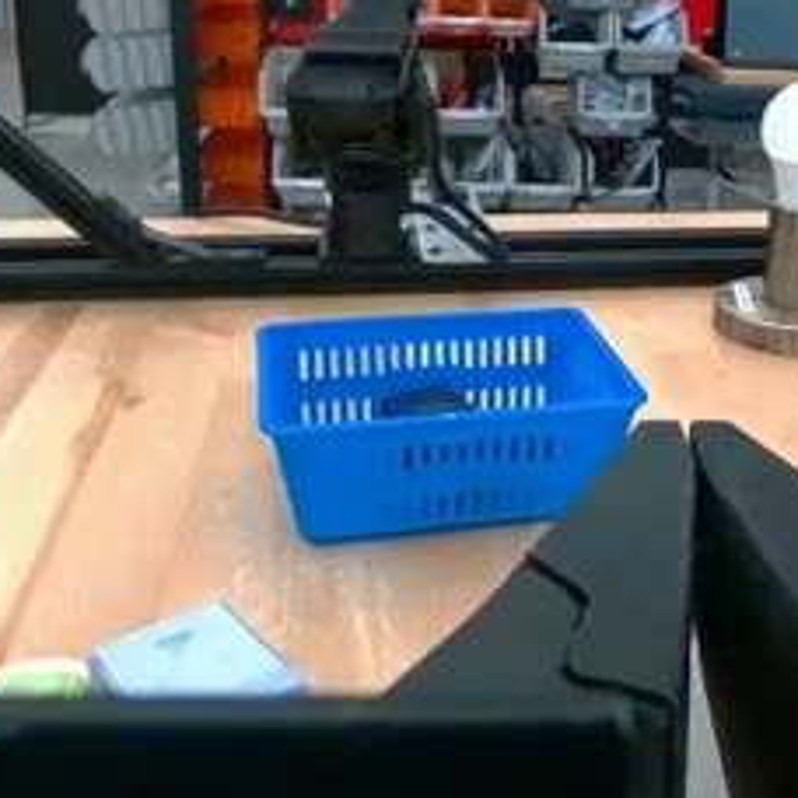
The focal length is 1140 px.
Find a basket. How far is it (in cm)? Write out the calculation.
Location: (393, 470)
Edge pixels: (267, 435), (634, 410)
Size in the image = sqrt((634 - 267)^2 + (435 - 410)^2) = 368 px
Actual size ≈ 14.3 cm
Depth = focal length * actual size / size in the image = 1140 * 14.3 / 368 = 44.3 cm
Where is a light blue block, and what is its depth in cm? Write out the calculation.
Location: (197, 652)
Edge pixels: (99, 649), (271, 649)
Size in the image = 271 - 99 = 172 px
Actual size ≈ 5.1 cm
Depth = focal length * actual size / size in the image = 1140 * 5.1 / 172 = 33.8 cm
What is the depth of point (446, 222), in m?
0.762
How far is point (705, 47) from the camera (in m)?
2.352
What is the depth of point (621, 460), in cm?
9.5
